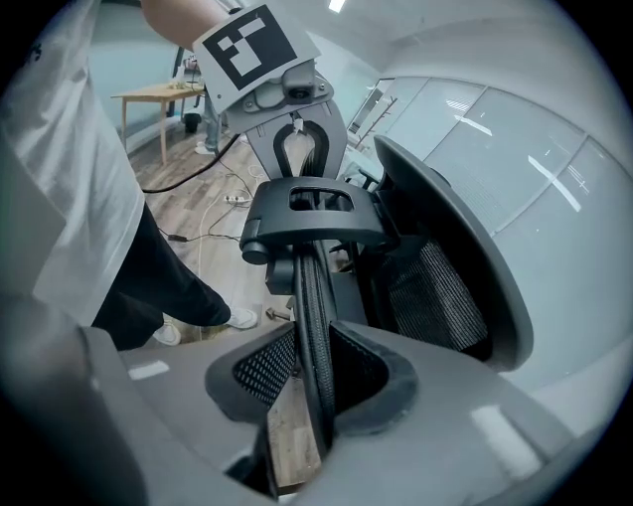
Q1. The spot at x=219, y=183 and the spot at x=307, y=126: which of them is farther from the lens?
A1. the spot at x=219, y=183

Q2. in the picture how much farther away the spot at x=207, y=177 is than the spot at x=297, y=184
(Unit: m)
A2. about 1.284 m

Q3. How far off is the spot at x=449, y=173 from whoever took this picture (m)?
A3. about 1.126 m

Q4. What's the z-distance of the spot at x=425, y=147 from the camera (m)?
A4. about 1.400 m

